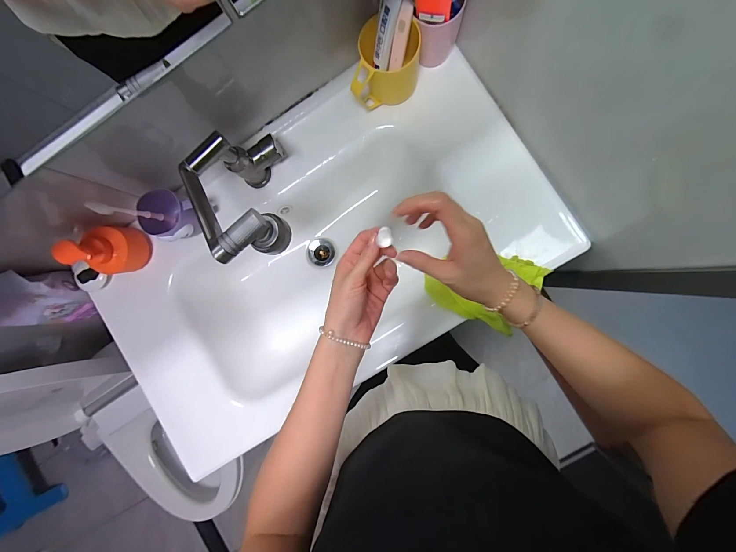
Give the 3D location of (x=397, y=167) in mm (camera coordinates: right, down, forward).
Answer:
(56, -207, 596)

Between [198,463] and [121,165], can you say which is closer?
[121,165]

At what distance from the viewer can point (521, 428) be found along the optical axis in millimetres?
377

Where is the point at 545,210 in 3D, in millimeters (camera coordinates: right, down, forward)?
(294, -109, 519)

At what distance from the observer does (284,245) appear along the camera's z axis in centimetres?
38.5

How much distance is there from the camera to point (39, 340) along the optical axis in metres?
1.16

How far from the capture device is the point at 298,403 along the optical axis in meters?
0.33

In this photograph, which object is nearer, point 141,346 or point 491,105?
point 491,105

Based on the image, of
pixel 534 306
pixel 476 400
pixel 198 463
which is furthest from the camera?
pixel 198 463

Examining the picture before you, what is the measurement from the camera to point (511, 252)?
1.757ft

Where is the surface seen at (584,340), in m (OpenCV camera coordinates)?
(0.207, 0.062, 0.298)

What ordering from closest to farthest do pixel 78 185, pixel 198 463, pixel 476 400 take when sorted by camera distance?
pixel 476 400
pixel 78 185
pixel 198 463

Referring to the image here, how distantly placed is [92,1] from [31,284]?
0.46 m

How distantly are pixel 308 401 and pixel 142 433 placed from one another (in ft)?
3.49

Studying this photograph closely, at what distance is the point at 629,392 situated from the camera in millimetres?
277

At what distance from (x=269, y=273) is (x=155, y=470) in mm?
836

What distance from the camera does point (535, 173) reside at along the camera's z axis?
51.7cm

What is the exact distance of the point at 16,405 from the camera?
0.72m

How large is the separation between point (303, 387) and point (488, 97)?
20.79 inches

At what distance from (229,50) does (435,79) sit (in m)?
0.33

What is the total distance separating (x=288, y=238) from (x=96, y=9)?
1.683 feet

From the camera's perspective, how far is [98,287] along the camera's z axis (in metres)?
0.58

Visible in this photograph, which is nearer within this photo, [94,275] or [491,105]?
[491,105]
